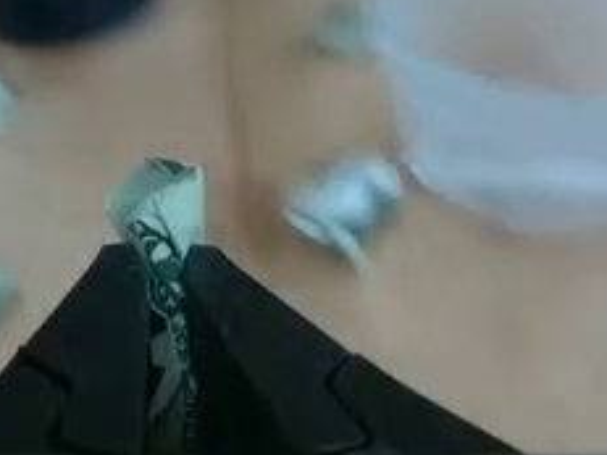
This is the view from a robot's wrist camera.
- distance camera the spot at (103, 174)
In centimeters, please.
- Approximately 28.6 centimeters.
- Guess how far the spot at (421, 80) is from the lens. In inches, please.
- Close to 9.6 inches.
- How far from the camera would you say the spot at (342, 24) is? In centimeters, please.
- 35.0 centimeters, roughly.
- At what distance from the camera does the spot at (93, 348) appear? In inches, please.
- Maybe 3.0 inches.
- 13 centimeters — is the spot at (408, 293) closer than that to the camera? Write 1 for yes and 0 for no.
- 0
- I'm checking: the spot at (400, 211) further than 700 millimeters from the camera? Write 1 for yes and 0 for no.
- 0
